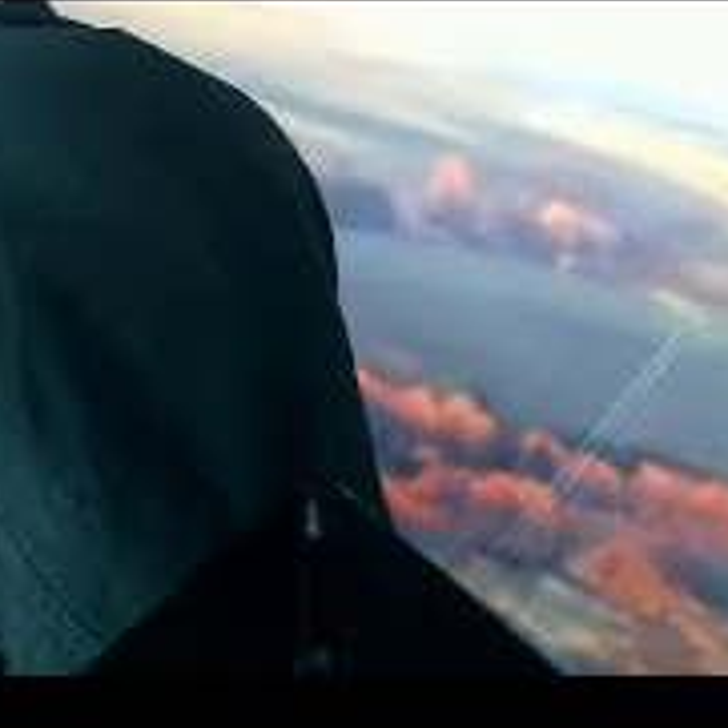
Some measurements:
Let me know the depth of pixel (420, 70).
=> That's 22.5 cm.
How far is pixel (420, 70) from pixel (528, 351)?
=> I get 7.6 cm.
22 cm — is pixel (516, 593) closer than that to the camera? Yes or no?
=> no
